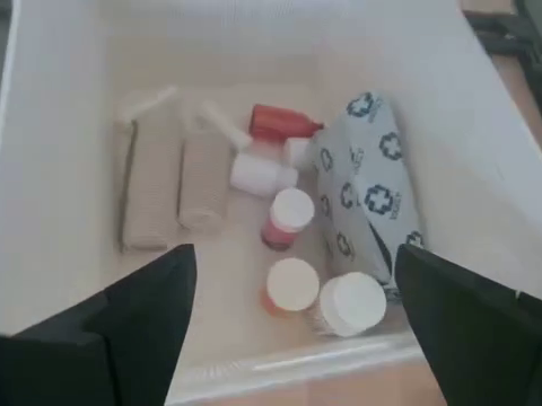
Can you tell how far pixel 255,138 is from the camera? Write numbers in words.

Forty-three centimetres.

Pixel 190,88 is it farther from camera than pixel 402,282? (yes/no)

Yes.

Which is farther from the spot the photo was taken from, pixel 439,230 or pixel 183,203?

Pixel 183,203.

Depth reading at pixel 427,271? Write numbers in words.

Nine centimetres.

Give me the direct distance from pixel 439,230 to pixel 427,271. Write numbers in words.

Twenty-two centimetres.

